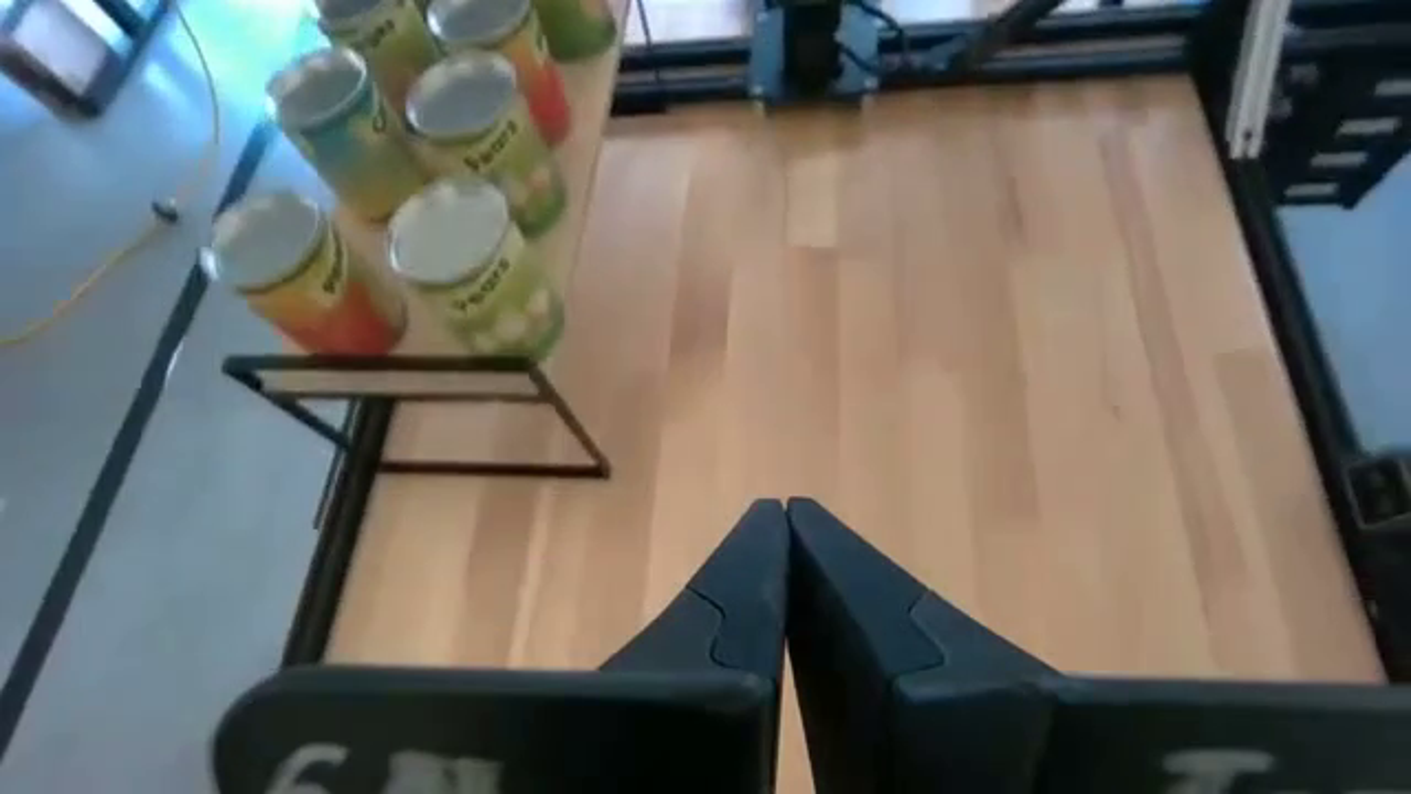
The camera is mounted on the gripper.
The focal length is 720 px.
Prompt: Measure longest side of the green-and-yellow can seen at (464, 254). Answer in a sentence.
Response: The estimated length of the green-and-yellow can seen at (464, 254) is 11.3 cm.

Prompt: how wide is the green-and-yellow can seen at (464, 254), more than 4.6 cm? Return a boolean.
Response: true

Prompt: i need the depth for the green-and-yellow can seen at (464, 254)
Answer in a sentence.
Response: The z-distance from the camera to the green-and-yellow can seen at (464, 254) is 36.5 cm.

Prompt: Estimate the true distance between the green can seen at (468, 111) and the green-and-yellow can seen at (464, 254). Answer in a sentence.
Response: Measured in 3D, the distance from the green can seen at (468, 111) to the green-and-yellow can seen at (464, 254) is 11.2 cm.

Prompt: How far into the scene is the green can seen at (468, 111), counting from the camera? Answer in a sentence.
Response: From the viewpoint of this photo, the green can seen at (468, 111) is 41.9 cm away.

